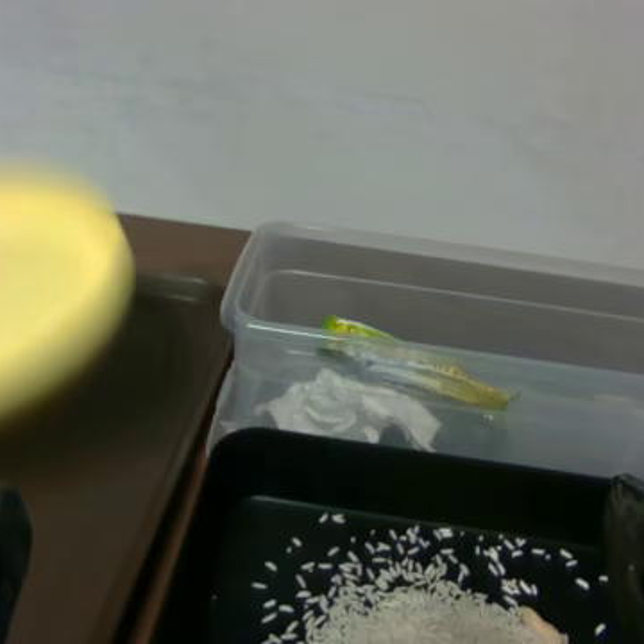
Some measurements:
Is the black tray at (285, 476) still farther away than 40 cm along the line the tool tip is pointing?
no

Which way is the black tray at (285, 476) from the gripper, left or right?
left

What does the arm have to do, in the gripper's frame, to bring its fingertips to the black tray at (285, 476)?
left 1.0 cm, down 13.0 cm, forward 17.1 cm

